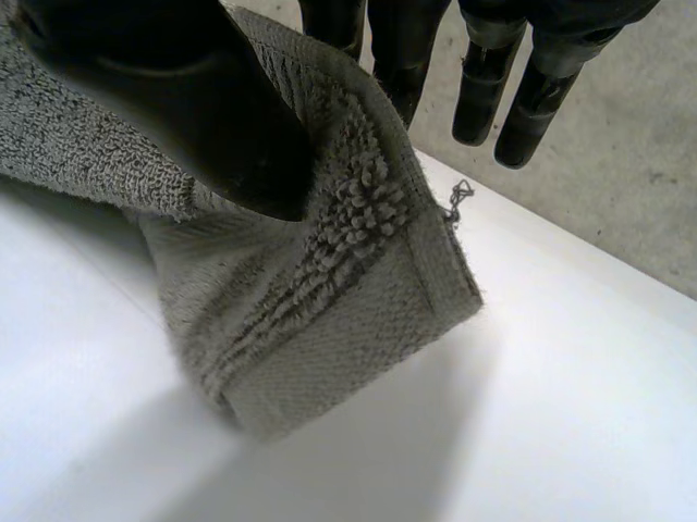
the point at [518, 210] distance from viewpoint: 0.58 m.
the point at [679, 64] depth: 0.47 m.
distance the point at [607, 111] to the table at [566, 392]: 0.37 m.
